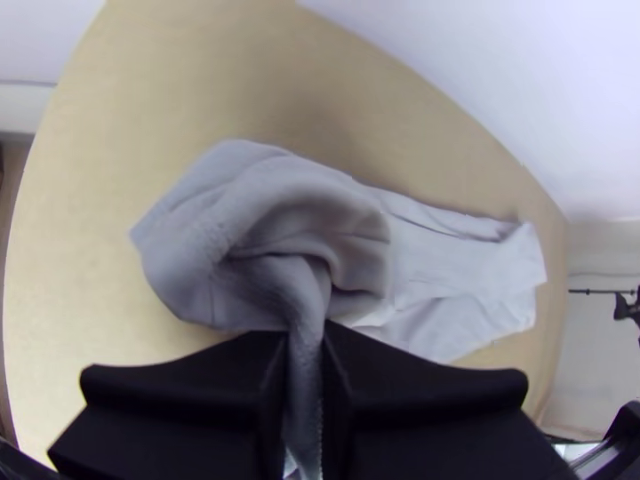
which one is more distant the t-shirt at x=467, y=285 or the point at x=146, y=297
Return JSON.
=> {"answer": "t-shirt at x=467, y=285"}
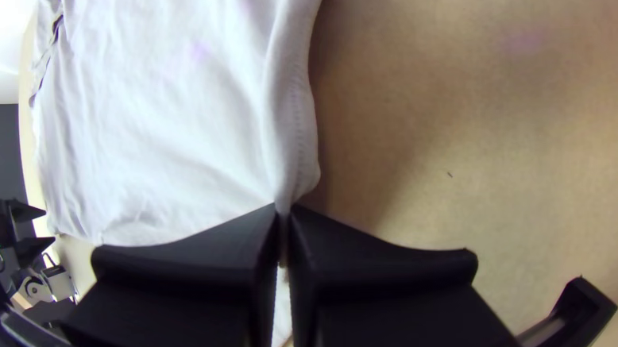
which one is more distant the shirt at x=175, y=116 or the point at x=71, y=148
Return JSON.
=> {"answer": "point at x=71, y=148"}
